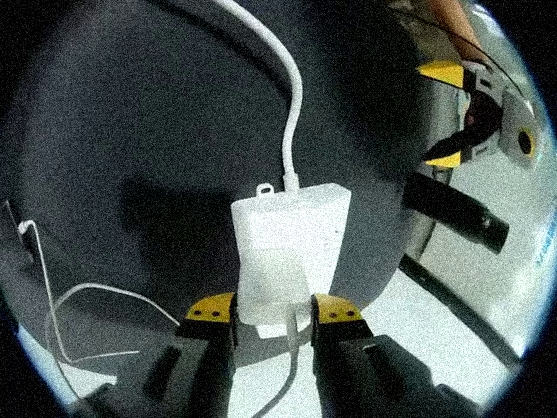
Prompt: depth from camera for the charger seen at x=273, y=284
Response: 10.4 cm

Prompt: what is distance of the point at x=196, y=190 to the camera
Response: 12.3 cm

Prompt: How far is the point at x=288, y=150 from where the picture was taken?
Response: 13.6 cm

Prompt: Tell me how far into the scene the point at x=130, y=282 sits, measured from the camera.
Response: 12.3 cm

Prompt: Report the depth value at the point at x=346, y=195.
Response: 15.2 cm

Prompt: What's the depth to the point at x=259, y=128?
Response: 12.4 cm

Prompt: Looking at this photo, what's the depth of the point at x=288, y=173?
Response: 14.2 cm

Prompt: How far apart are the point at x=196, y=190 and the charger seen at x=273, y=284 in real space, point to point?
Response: 8.3 cm

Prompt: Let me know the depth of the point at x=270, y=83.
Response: 11.1 cm

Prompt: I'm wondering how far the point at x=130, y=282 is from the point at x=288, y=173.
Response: 17.9 cm

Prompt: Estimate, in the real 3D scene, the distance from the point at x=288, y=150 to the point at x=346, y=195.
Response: 6.3 cm

